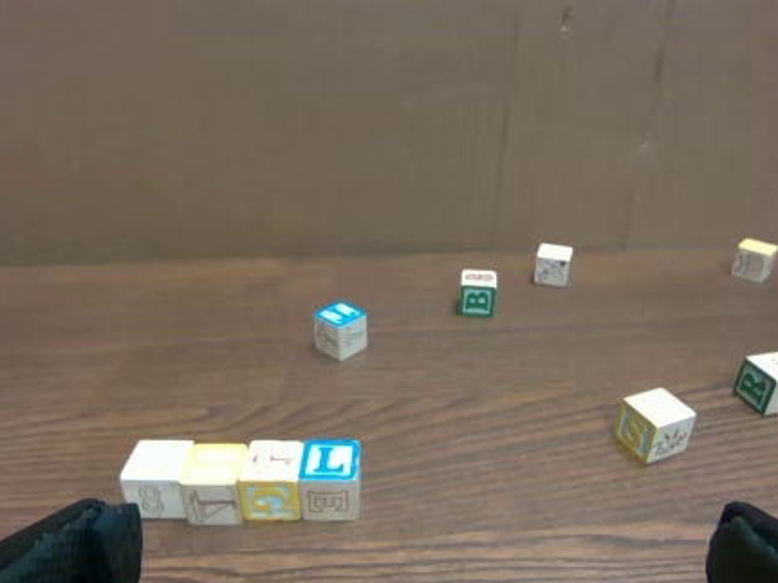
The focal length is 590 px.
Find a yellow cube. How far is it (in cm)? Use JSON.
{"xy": [268, 479], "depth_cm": 29.4}
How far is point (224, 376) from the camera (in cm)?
42.4
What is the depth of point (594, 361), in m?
0.441
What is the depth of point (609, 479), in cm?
33.6
